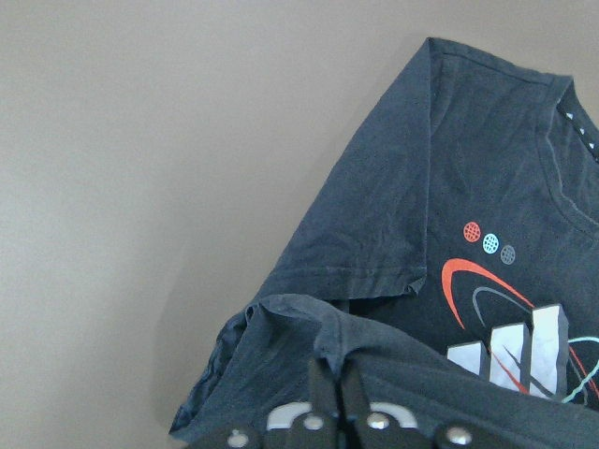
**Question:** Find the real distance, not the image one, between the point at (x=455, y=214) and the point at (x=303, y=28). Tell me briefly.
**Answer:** Around 174mm.

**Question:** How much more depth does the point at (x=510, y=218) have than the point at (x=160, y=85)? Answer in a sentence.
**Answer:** The point at (x=510, y=218) is farther by 85mm.

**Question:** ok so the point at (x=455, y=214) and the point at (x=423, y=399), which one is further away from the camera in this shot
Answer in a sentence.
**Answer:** The point at (x=455, y=214) is deeper.

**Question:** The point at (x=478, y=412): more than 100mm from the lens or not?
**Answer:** Yes

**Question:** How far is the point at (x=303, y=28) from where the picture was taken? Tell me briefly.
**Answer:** About 305mm.

